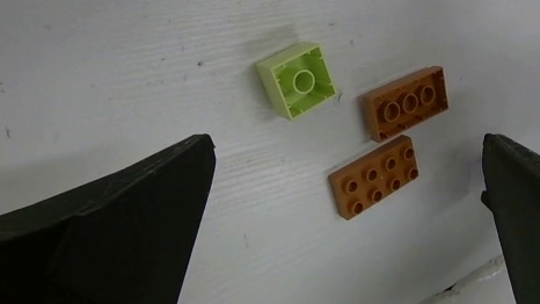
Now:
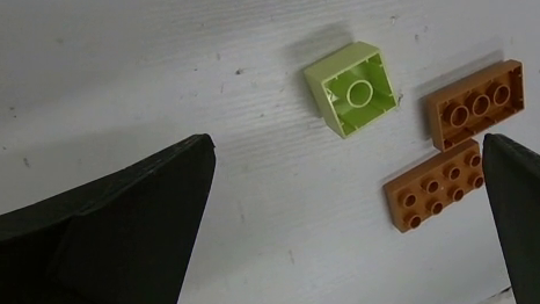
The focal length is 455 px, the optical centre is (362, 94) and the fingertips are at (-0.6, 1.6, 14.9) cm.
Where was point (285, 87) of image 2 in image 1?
[240, 78]
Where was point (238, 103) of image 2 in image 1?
[199, 91]
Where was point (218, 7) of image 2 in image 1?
[183, 7]
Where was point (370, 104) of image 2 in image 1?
[313, 92]
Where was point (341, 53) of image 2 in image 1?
[288, 50]
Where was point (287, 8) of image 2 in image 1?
[242, 11]
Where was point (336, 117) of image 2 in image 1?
[284, 100]
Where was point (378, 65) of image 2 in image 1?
[318, 58]
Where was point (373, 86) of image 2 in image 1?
[315, 76]
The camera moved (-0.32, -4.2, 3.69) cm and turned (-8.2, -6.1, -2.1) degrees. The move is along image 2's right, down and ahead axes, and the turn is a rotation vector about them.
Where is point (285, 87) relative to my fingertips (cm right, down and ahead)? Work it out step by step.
In image 1: (240, 78)
Lens distortion: small
With the camera's turn undone = (240, 78) rotated by (8.2, 6.1, 2.1) degrees = (291, 9)
Shift in y = 9 − 87 = -78 px
Pixels from centre = 9 − 94 = -85 px
Depth = (focal length × move down − pixels from centre × move ahead) ÷ shift = (455 × (-4.2) − (-85) × 3.69) ÷ (-78) = (-1911 − (-313.65)) ÷ (-78) = -1597.35 ÷ (-78) = 20.5 cm
Right of the camera = (x − centre x) × depth ÷ focal length = (285 − 362) × 20.5 ÷ 455 = -3.5 cm
Down from the camera = (y − centre y) × depth ÷ focal length = (87 − 94) × 20.5 ÷ 455 = -0.3 cm
From the fingertips = (right, down, depth) − fingertips = (-3.5, -0.3, 20.5) − (-0.6, 1.6, 14.9) = (-2.9, -1.9, 5.6) cm
Is that point where the fingertips would close? no
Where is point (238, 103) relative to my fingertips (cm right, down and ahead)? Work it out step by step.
In image 1: (199, 91)
Lens distortion: small
With the camera's turn undone = (199, 91) rotated by (8.2, 6.1, 2.1) degrees = (252, 21)
Shift in y = 21 − 103 = -82 px
Pixels from centre = 21 − 94 = -73 px
Depth = (focal length × move down − pixels from centre × move ahead) ÷ shift = (455 × (-4.2) − (-73) × 3.69) ÷ (-82) = (-1911 − (-269.37)) ÷ (-82) = -1641.63 ÷ (-82) = 20.0 cm
Right of the camera = (x − centre x) × depth ÷ focal length = (238 − 362) × 20.0 ÷ 455 = -5.5 cm
Down from the camera = (y − centre y) × depth ÷ focal length = (103 − 94) × 20.0 ÷ 455 = 0.4 cm
From the fingertips = (right, down, depth) − fingertips = (-5.5, 0.4, 20.0) − (-0.6, 1.6, 14.9) = (-4.9, -1.2, 5.1) cm
Is that point where the fingertips would close? no
